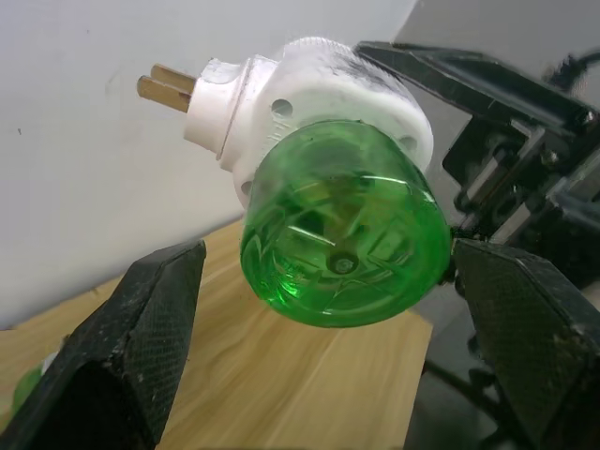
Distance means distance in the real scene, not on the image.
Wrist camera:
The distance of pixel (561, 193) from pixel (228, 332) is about 28.6 cm.
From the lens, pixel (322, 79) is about 9.9 cm away.
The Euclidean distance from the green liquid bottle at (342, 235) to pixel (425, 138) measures 4.2 cm.
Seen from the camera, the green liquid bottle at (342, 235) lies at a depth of 8.6 cm.
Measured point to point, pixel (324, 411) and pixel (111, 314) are 29.4 cm apart.
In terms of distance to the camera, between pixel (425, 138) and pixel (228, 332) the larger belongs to pixel (228, 332).
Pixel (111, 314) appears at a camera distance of 6.5 cm.
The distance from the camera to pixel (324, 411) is 31.4 cm.
